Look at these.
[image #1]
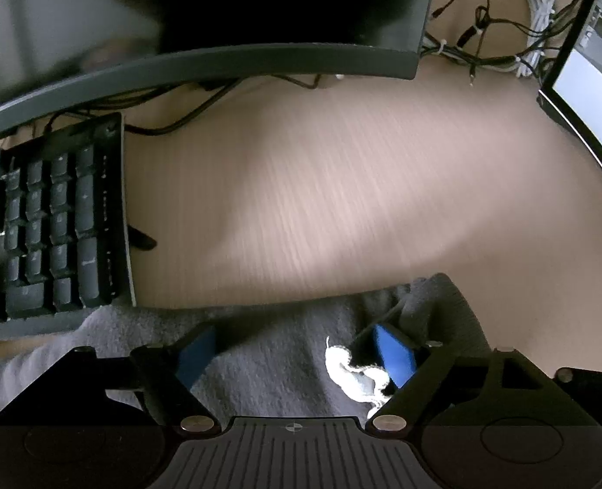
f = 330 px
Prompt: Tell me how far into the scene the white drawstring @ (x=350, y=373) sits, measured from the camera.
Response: Around 133 mm

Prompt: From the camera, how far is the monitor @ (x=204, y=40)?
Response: Around 127 mm

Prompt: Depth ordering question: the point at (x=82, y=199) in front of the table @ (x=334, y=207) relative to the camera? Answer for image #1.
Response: Yes

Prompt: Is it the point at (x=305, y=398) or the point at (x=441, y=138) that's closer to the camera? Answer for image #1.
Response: The point at (x=305, y=398)

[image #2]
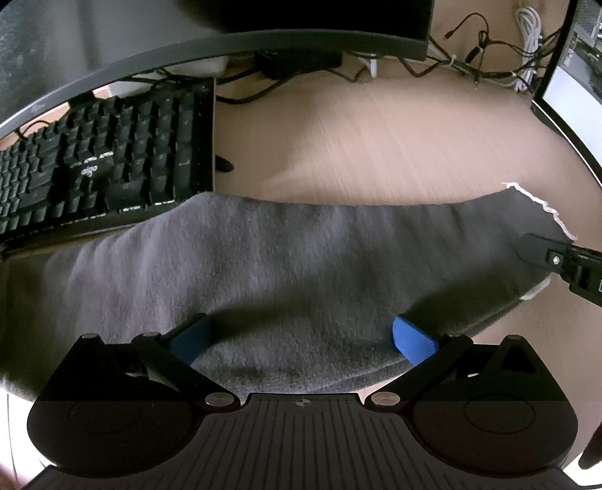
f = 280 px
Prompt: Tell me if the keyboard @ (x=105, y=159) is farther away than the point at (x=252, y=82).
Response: No

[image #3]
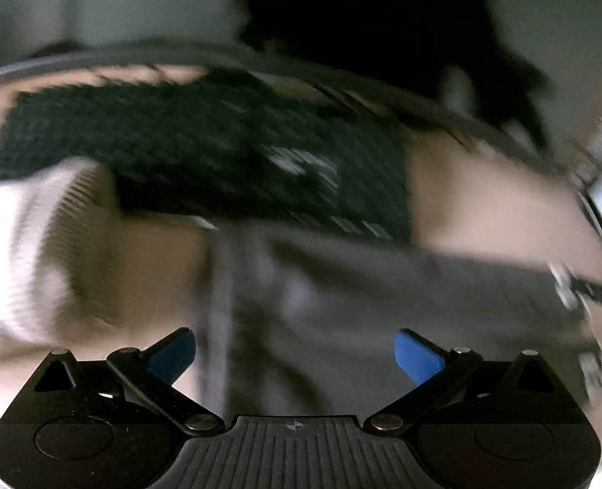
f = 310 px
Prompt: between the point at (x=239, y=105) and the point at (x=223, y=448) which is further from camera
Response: The point at (x=239, y=105)

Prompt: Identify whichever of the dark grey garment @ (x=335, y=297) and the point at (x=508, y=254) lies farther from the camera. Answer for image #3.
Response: The point at (x=508, y=254)

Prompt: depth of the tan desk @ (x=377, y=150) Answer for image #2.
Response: Around 236 mm

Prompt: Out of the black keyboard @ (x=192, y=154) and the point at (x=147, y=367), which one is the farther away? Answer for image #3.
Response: The black keyboard @ (x=192, y=154)

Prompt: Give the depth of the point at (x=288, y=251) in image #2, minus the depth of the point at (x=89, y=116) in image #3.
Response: -62 mm

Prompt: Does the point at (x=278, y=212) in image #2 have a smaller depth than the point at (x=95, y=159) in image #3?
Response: Yes

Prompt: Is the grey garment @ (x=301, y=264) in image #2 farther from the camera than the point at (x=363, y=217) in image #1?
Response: No

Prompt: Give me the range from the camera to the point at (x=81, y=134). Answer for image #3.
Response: Around 214 mm

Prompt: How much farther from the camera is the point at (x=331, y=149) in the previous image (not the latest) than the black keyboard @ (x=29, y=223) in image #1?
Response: 96 mm

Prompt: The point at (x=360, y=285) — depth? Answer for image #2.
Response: Around 152 mm

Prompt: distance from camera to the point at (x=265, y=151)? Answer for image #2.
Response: Around 231 mm

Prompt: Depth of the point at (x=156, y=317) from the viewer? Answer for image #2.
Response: Around 137 mm

